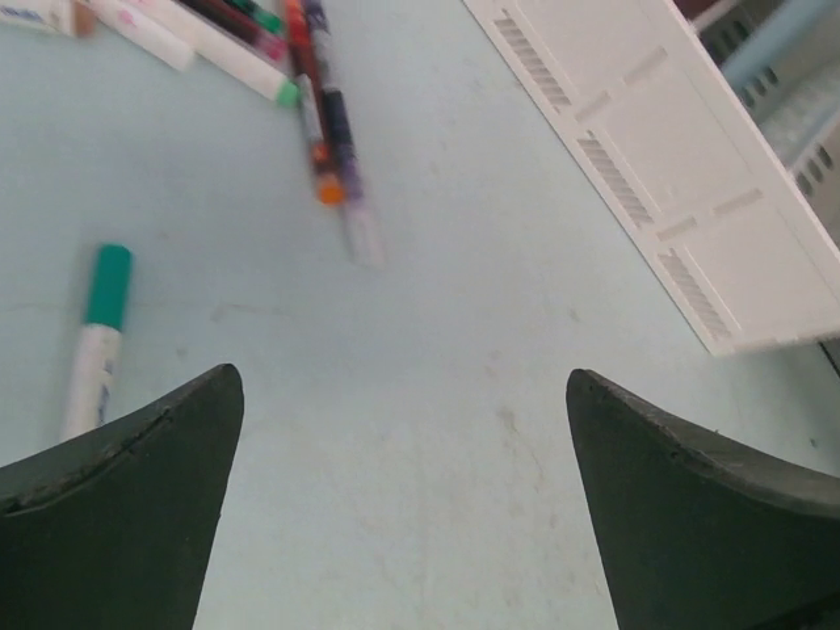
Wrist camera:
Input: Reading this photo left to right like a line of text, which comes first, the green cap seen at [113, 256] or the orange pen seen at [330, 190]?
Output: the green cap
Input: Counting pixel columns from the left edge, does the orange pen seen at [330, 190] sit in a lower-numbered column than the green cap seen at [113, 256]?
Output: no
